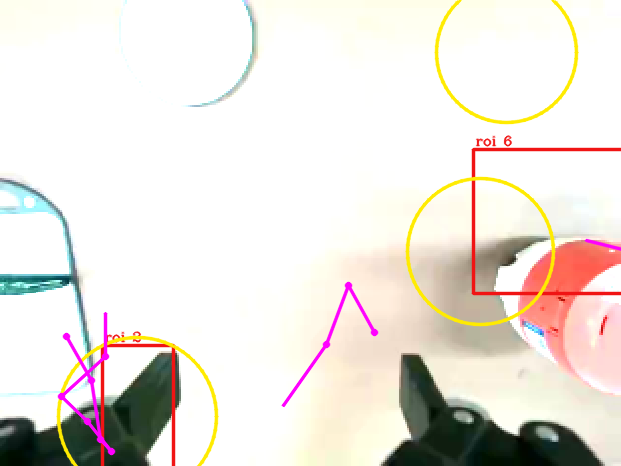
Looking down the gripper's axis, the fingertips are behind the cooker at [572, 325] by 26.9 cm.
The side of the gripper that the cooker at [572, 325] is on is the right.
